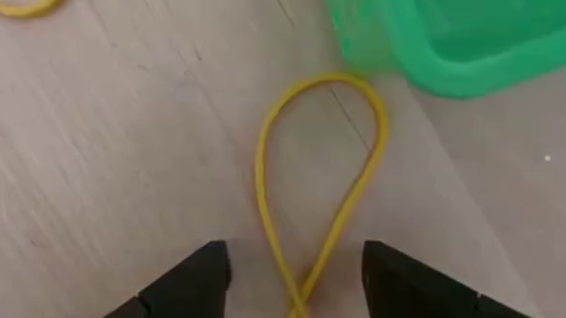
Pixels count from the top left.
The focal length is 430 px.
How far does the arm still need to advance before the fingertips are even with the green basket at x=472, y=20? Answer: The forward offset of the green basket from the gripper's fingertips along the gripper's axis is 1.3 cm.
Would you need to slide right to line up with the green basket? Answer: yep
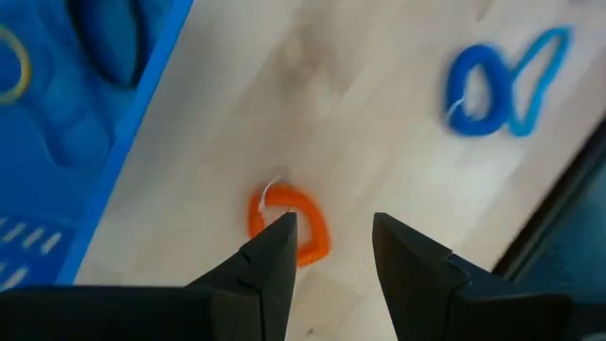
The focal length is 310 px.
How far does the arm still need to advance before the fingertips are even with the orange coil? Answer: The forward offset of the orange coil from the gripper's fingertips along the gripper's axis is 6.4 cm.
Would you need to slide right to line up with the orange coil? Answer: nope
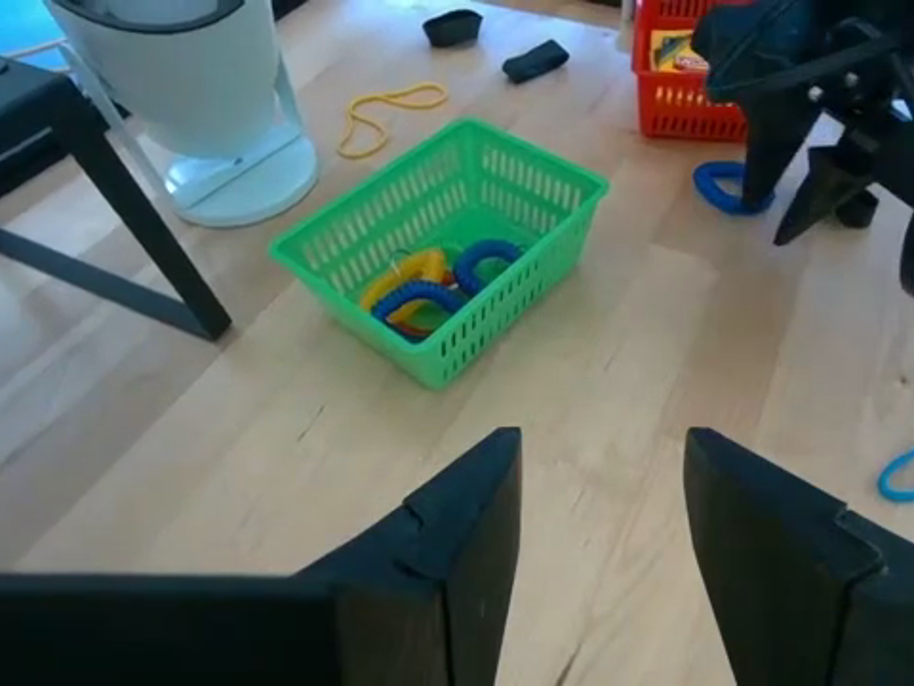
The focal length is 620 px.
How far does the arm still need to advance before the fingertips are even with the red basket at x=680, y=115? Answer: The forward offset of the red basket at x=680, y=115 from the gripper's fingertips along the gripper's axis is 37.8 cm.
Would you need to slide right to line up with the red basket at x=680, y=115? Answer: yep
